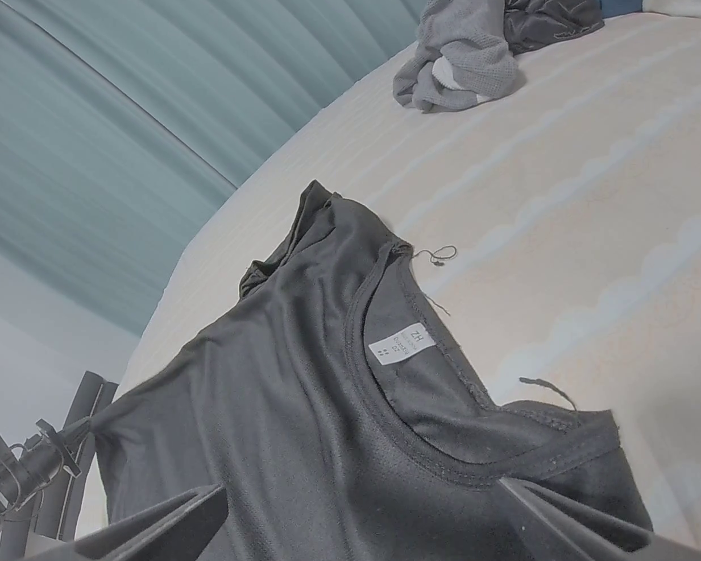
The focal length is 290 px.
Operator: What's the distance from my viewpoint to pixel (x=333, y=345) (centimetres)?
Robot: 19.4 cm.
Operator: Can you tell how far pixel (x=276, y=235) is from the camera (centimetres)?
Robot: 43.2 cm.
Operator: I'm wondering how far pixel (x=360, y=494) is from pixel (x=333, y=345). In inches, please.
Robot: 3.9 in.
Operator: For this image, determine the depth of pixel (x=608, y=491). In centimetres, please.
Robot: 6.1 cm.
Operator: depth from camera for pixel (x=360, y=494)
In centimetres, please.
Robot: 11.3 cm.
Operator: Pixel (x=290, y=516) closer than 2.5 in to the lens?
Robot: No.
